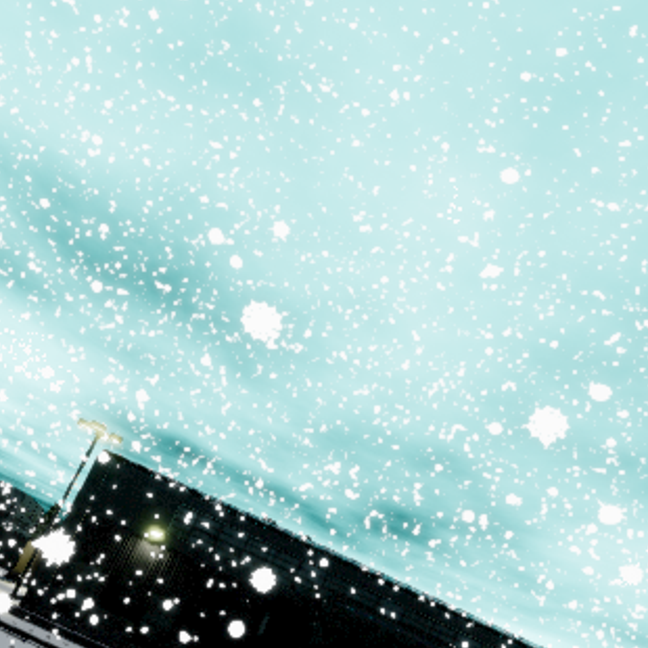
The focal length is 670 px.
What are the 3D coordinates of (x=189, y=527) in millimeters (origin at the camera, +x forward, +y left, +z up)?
(27974, 6005, -9236)

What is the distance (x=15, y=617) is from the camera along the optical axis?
24.2 metres

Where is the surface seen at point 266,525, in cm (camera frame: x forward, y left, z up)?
(2851, 260, -924)

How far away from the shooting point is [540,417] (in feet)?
9.67

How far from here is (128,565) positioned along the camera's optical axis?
26.5 m

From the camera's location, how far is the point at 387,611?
93.2 feet

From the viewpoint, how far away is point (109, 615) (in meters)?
25.5

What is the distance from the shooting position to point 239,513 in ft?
93.4

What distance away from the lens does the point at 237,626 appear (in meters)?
6.14

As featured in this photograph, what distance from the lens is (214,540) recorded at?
2798 centimetres

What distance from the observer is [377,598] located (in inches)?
1123

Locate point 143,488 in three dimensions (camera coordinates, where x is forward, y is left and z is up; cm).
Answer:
(2812, 805, -748)
